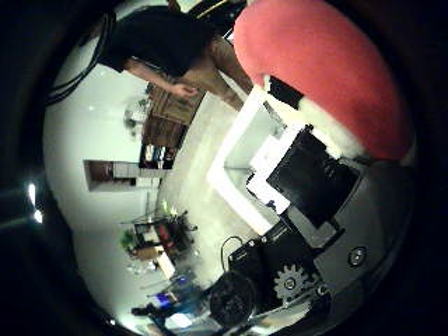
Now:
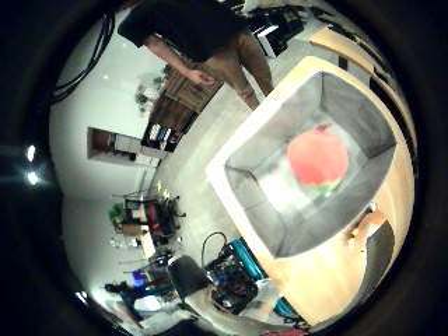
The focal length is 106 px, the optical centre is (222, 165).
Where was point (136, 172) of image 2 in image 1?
[140, 196]
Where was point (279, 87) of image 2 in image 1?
[257, 84]
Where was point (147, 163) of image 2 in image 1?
[149, 184]
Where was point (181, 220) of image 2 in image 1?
[193, 233]
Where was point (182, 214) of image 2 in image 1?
[194, 228]
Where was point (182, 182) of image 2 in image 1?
[187, 196]
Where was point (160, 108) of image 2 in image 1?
[150, 128]
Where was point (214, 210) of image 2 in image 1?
[224, 216]
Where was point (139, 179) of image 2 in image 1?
[144, 202]
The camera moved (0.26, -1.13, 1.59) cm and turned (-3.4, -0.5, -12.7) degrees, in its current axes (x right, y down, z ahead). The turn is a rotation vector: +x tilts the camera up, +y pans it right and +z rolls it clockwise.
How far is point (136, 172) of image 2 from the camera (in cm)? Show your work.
Match in image 1: (140, 196)
Lens distortion: too large to triangulate
Estimated depth ≈ 269.2 cm
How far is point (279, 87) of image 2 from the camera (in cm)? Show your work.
Match in image 1: (257, 84)
Lens distortion: too large to triangulate
Estimated depth ≈ 19.3 cm
